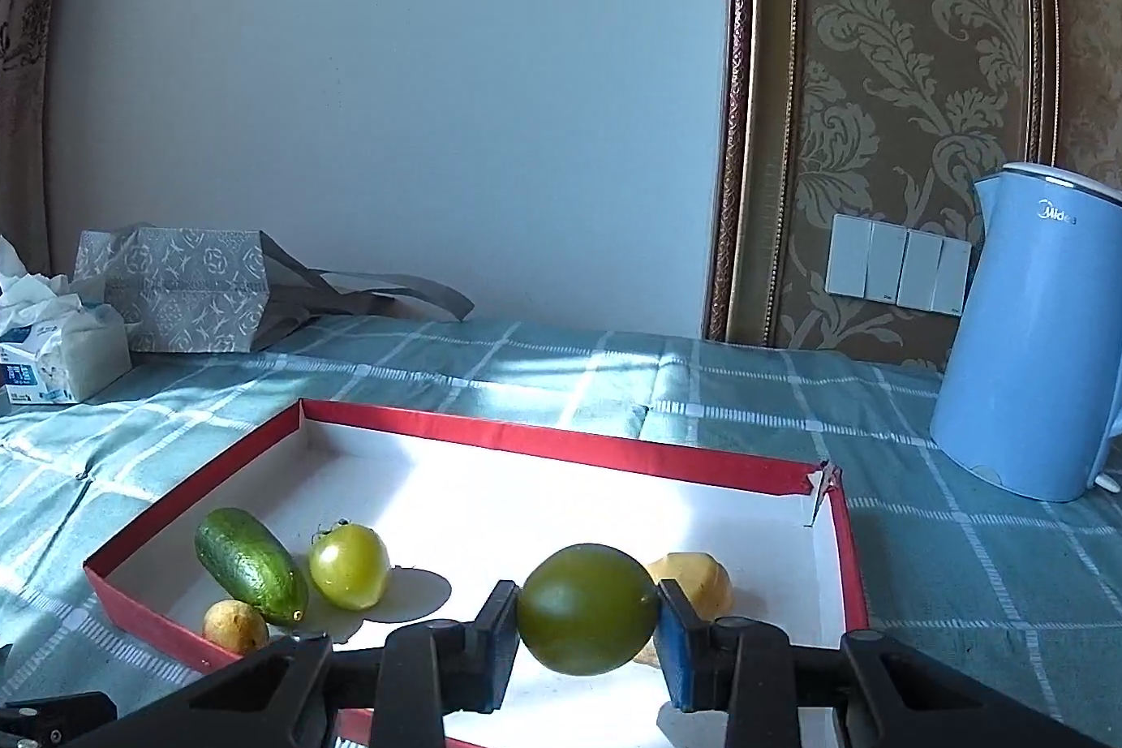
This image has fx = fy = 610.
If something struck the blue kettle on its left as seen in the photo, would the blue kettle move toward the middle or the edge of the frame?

the edge

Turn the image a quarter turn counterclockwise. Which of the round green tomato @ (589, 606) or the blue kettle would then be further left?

the blue kettle

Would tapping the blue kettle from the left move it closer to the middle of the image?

no

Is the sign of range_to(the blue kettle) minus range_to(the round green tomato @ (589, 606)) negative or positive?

positive

